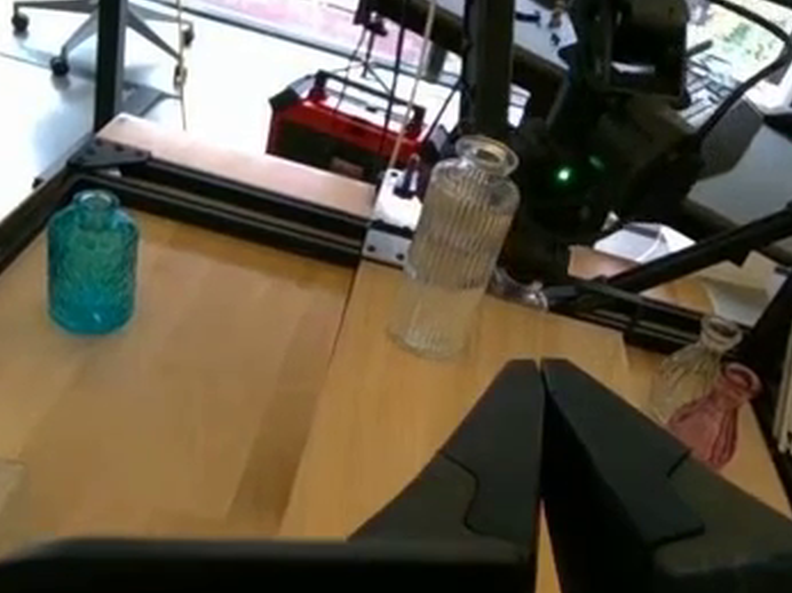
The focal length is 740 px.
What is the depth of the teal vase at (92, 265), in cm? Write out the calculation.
Real size ≈ 11.6 cm
Edge pixels: (92, 188), (92, 335)
Size in the image = 335 - 188 = 147 px
Depth = focal length * real size / size in the image = 740 * 11.6 / 147 = 58.4 cm
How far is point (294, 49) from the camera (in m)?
3.249
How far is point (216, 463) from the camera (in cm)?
52.2
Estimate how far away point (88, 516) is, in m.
0.461
